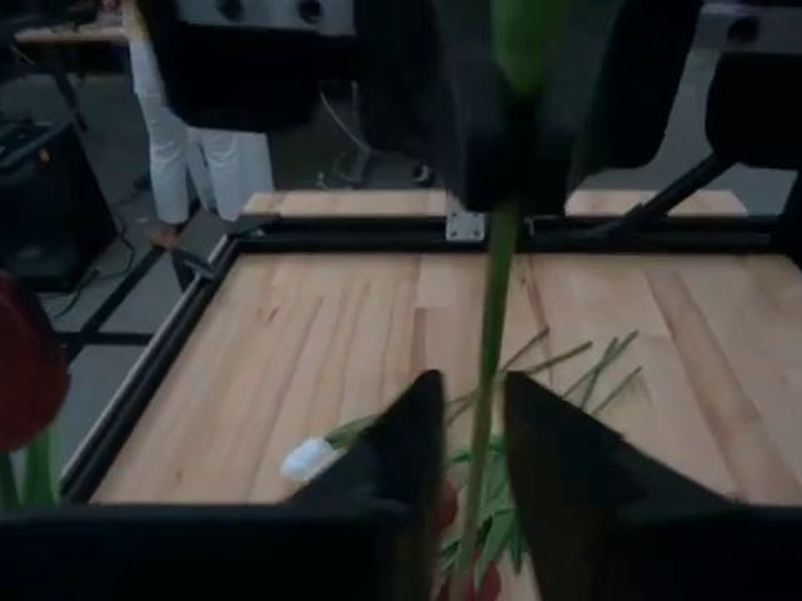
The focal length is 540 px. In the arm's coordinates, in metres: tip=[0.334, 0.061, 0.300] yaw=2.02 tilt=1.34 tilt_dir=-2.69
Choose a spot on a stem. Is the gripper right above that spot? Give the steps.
Stem: at (507, 214)
Spot straight below the gripper: (481, 399)
Gap right in the picture ≈ 0.003 m
Gap up in the picture ≈ -0.006 m, ignoring height (the point only appears above the landing spot because of the viewpoint)
Picture right, in the arm's axes = (cos(yaw), sin(yaw)) = (cos(2.02), sin(2.02)) = (-0.434, 0.901)
Picture up, in the arm's axes = (-sin(yaw), cos(yaw)) = (-0.901, -0.434)
Move = gap right · picture right + gap up · picture up = 0.003 · (-0.434, 0.901) + (-0.006) · (-0.901, -0.434) = (0.004, 0.005) m
New position = tip + move = (0.334, 0.061) + (0.004, 0.005) = (0.338, 0.066) m
Length of the move = √(0.004² + 0.005²) = 0.006 m
Lined up (within 0.02 m)? 0.006 < 0.02, so yes
